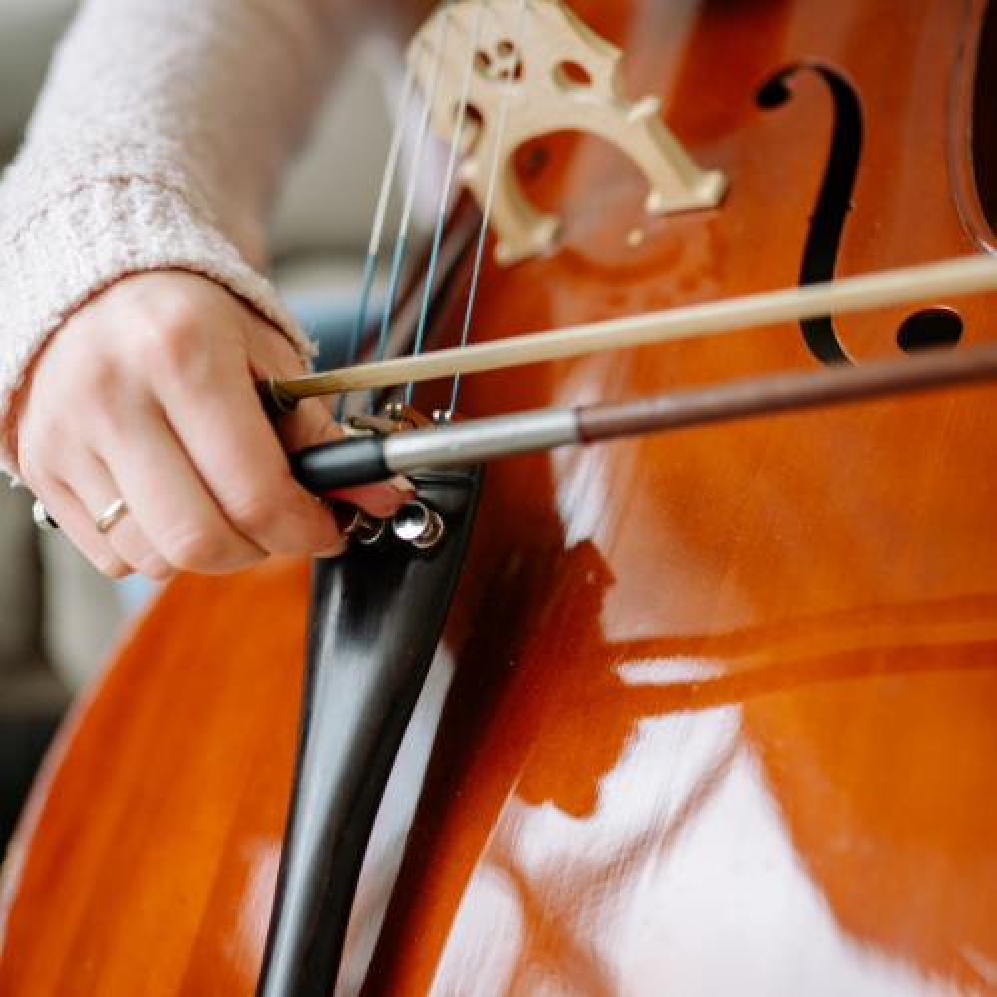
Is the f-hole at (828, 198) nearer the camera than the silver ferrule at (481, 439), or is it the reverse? the silver ferrule
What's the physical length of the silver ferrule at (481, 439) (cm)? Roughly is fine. about 5 centimetres
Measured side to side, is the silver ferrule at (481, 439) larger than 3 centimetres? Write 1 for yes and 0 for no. 0
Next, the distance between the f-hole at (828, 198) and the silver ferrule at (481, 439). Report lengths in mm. about 216 millimetres
